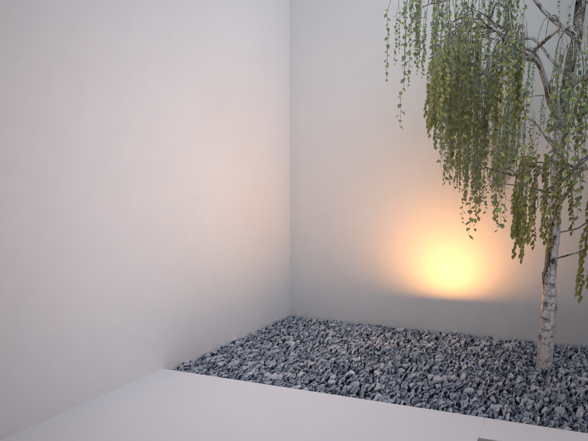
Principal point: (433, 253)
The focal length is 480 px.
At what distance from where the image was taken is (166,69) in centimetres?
298

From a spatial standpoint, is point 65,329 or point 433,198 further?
point 433,198

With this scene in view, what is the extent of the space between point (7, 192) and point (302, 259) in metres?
2.38

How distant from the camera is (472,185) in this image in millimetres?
3292

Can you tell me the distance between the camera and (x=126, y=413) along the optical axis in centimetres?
252

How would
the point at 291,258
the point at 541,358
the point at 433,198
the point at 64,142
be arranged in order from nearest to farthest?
the point at 64,142
the point at 541,358
the point at 433,198
the point at 291,258

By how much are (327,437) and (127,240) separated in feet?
5.50

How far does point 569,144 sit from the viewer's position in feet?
12.0

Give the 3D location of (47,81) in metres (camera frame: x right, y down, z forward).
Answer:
(-1.86, -0.83, 2.32)

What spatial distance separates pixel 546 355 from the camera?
3302 millimetres

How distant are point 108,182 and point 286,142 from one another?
178 centimetres

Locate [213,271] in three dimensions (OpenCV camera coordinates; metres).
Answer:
(-1.57, 0.14, 3.51)

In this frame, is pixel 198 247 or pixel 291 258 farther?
pixel 291 258

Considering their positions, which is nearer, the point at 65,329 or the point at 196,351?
the point at 65,329

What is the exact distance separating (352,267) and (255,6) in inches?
87.5

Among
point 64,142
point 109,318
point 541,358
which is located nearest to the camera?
point 64,142

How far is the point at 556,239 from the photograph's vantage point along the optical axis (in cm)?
324

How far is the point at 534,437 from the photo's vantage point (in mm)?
2353

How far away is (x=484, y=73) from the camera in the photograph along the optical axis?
2.48 metres

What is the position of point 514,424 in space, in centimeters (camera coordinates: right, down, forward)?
(45, 88, 249)

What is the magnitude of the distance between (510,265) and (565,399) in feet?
4.27

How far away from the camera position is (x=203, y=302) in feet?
11.3

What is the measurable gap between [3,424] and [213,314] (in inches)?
55.0
